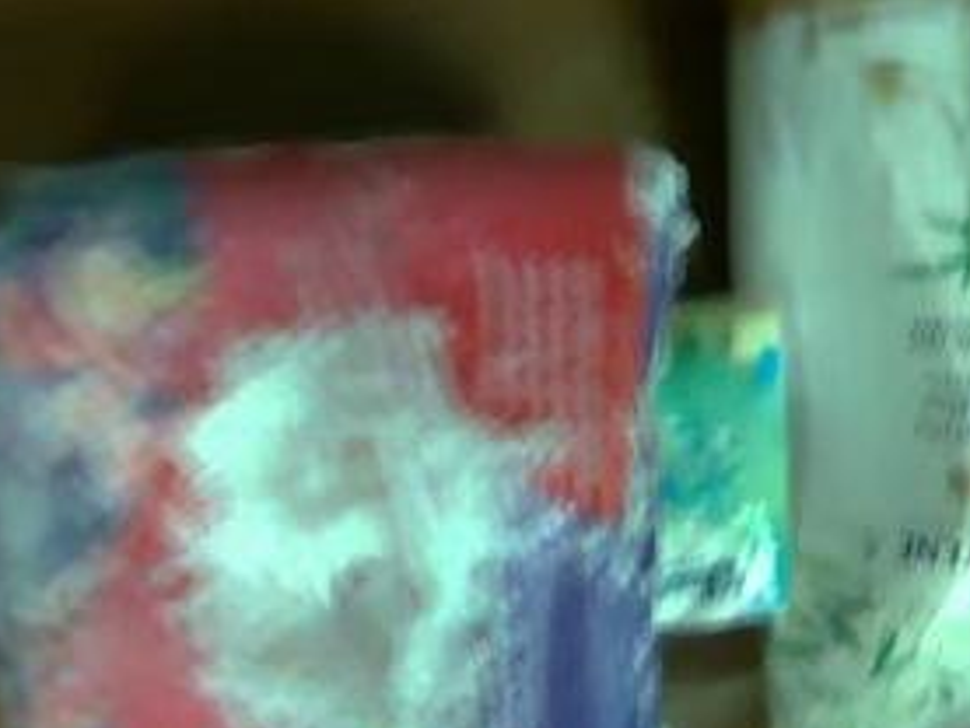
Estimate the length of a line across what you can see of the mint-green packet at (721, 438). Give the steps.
Actual size ≈ 7.5 cm
Endpoints: (721, 302), (721, 628)
Apparent size = 628 − 302 = 326 px
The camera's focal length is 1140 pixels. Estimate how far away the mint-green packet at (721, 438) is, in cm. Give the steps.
Distance from the camera = focal length × actual size / apparent size = 1140 × 7.5 / 326 = 26.2 cm
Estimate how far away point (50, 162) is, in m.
0.23
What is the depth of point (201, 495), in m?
0.20
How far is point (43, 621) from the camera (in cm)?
19.9
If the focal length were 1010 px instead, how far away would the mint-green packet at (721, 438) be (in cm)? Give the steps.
Distance from the camera = focal length × actual size / apparent size = 1010 × 7.5 / 326 = 23.2 cm
